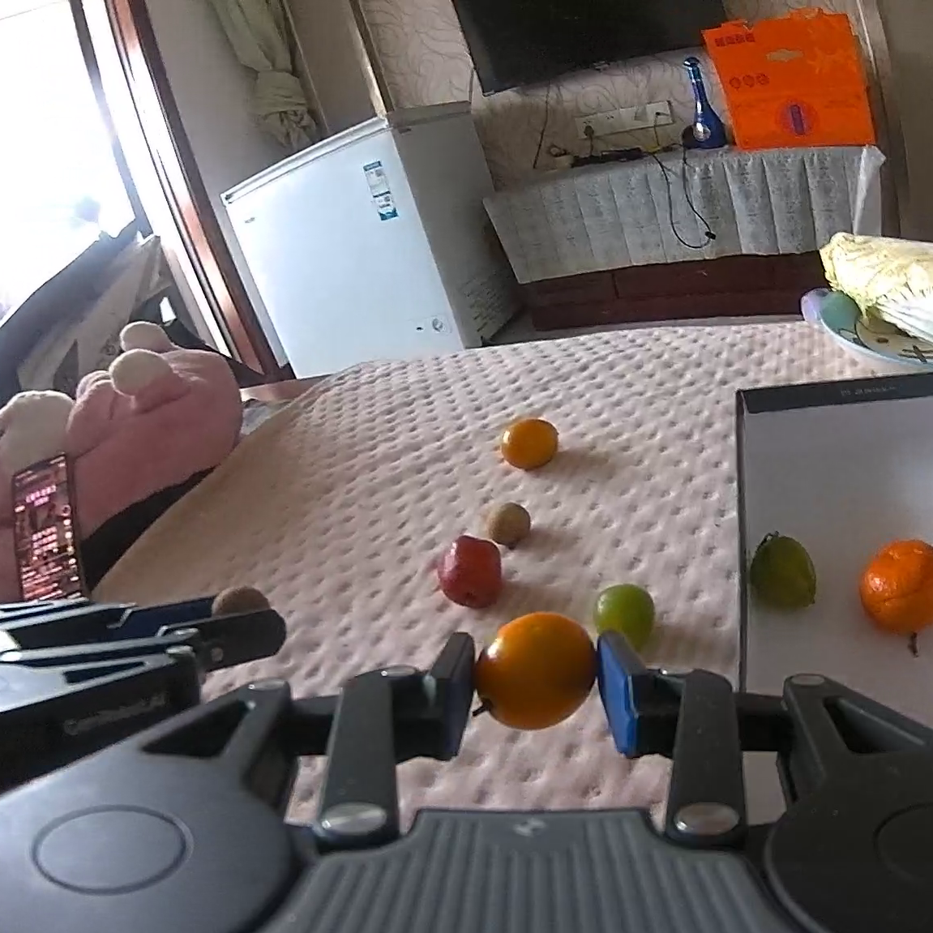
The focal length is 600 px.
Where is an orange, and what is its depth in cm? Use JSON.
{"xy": [533, 674], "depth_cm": 13.3}
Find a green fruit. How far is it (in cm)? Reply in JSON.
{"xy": [781, 575], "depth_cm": 23.5}
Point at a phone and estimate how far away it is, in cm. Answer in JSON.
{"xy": [47, 554], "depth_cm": 42.1}
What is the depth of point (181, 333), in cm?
130.9
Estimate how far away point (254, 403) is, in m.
0.729
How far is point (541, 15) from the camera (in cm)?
156.7
